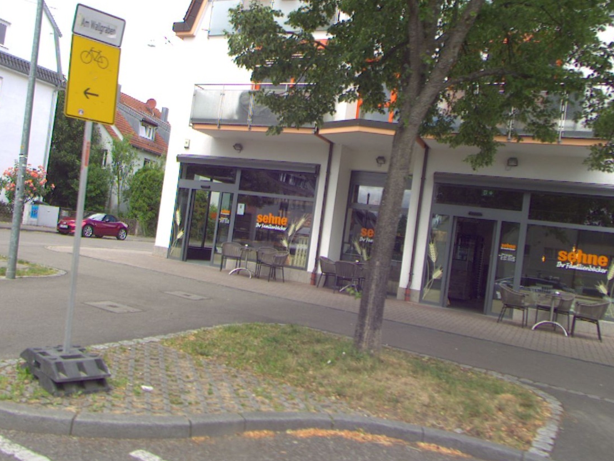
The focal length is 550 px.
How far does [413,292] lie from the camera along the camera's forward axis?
1341 centimetres

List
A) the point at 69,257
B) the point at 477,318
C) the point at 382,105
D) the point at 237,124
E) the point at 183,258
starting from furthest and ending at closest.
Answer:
the point at 183,258 > the point at 237,124 > the point at 69,257 > the point at 477,318 > the point at 382,105

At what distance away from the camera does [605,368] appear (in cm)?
801

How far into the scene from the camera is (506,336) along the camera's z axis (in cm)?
992

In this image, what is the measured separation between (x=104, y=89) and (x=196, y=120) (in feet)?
35.5

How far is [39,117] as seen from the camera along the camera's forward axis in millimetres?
29891

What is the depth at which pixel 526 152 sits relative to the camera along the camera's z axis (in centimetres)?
1245

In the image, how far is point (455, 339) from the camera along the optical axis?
8.75 metres

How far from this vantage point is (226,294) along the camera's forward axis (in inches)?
403

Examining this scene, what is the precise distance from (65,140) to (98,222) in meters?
14.2

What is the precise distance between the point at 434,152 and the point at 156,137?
3492cm

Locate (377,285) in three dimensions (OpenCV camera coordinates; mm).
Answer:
(772, 584, 6109)

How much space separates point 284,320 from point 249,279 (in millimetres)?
5530

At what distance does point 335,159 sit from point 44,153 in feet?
73.5

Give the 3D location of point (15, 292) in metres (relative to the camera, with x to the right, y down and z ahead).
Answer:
(-4.16, 0.86, 7.63)

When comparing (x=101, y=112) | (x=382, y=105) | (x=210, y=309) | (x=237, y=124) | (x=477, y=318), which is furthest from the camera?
(x=237, y=124)

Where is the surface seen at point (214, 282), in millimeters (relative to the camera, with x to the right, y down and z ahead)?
(-2039, 1094, 11951)

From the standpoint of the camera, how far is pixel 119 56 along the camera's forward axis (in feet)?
14.8

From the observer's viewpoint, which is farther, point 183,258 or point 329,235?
point 183,258

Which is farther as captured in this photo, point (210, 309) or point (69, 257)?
point (69, 257)

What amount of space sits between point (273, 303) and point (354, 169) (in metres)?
6.24

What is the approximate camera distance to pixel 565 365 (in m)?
7.85
